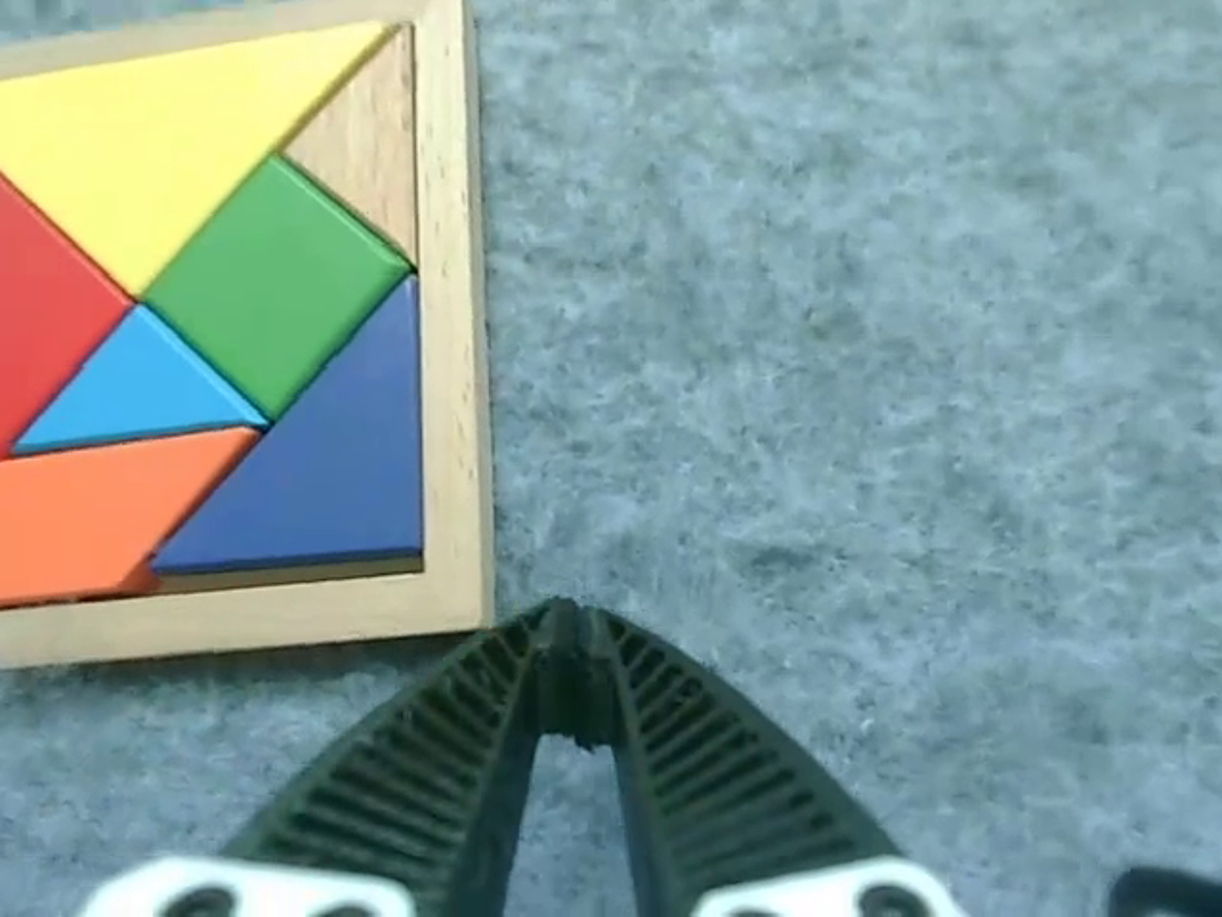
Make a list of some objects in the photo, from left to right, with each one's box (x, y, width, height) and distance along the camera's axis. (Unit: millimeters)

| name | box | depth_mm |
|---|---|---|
| yellow triangle block | [0, 23, 393, 273] | 161 |
| orange parallelogram block | [0, 428, 258, 180] | 146 |
| wooden puzzle tray | [0, 0, 493, 667] | 147 |
| red triangle block | [0, 176, 134, 282] | 155 |
| blue triangle block | [13, 306, 254, 149] | 149 |
| green square block | [145, 157, 266, 263] | 151 |
| blue triangle block | [153, 279, 271, 296] | 143 |

